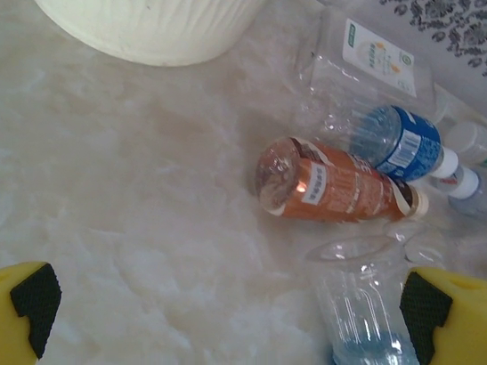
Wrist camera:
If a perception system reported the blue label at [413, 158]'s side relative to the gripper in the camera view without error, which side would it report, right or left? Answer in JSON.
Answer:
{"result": "right"}
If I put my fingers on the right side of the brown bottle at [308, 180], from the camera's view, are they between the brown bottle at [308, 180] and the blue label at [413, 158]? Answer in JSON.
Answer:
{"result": "yes"}
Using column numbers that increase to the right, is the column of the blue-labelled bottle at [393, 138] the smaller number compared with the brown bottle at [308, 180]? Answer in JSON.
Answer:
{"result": "no"}
